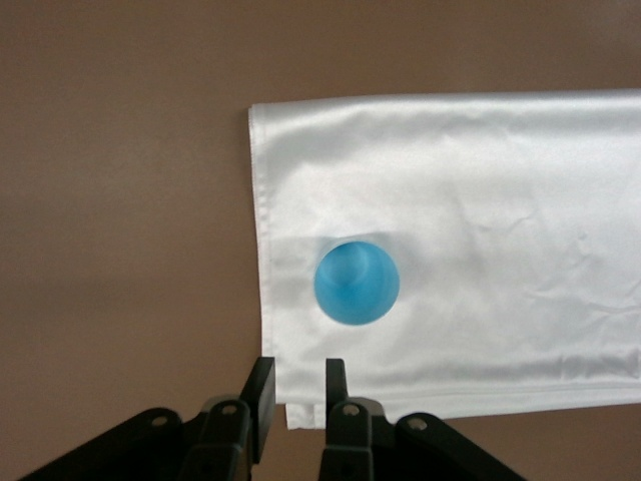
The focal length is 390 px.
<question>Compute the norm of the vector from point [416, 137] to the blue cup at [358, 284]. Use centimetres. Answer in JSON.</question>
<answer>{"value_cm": 16.2}</answer>
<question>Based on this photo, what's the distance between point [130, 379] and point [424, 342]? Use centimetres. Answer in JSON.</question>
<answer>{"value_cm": 32.5}</answer>
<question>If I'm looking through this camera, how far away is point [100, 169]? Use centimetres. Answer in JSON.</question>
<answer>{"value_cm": 38.7}</answer>
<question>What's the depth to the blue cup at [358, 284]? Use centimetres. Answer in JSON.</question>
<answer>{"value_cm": 41.3}</answer>
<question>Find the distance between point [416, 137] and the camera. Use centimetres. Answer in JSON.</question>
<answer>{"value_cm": 39.3}</answer>
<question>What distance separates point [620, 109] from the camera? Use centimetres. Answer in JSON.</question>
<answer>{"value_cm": 40.3}</answer>
